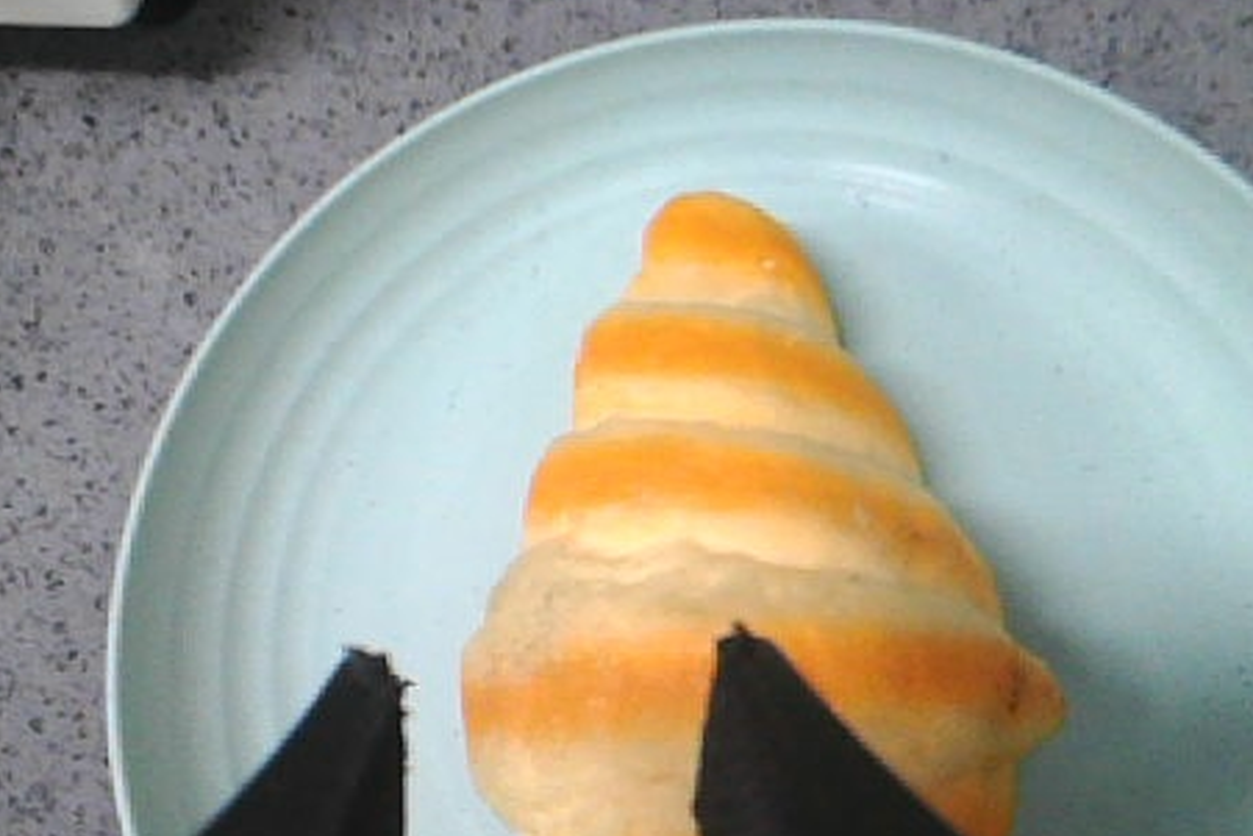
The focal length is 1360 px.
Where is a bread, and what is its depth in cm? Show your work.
Location: (734, 479)
Endpoints: (473, 768), (936, 497)
Apparent size = √((936 - 473)² + (768 - 497)²) = 536 px
Physical size ≈ 7.4 cm
Depth = focal length × physical size / apparent size = 1360 × 7.4 / 536 = 18.8 cm
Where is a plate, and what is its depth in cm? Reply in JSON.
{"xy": [1179, 437], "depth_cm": 21.9}
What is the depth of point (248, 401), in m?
0.235
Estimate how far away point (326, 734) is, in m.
0.096
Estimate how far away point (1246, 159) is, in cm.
24.3
